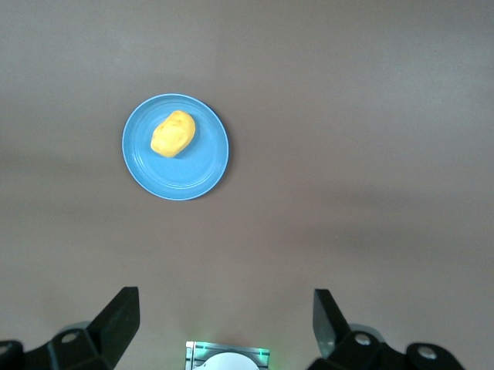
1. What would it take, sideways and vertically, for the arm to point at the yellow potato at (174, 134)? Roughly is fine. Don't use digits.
Left by one hundred seventeen millimetres, up by one hundred eight millimetres
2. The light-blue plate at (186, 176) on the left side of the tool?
Yes
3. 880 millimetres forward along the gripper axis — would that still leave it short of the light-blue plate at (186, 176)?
No
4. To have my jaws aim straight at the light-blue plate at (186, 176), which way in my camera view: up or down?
Up
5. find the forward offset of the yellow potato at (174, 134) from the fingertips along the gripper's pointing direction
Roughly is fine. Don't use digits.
Three hundred seventy-seven millimetres
